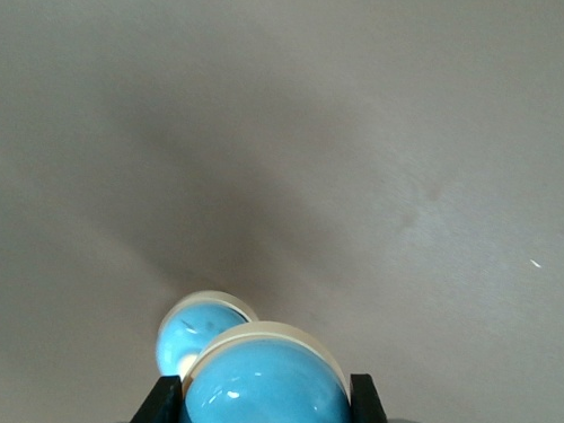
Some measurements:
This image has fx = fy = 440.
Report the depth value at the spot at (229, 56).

25.1 centimeters

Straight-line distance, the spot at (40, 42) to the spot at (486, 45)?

25.2 centimeters

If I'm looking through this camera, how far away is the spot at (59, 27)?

25.6 centimeters

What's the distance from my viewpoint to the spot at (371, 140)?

25.0 centimeters

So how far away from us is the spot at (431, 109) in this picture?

24.6 centimeters

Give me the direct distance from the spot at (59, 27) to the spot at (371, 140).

19.0 centimeters

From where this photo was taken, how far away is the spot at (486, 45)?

23.9 centimeters

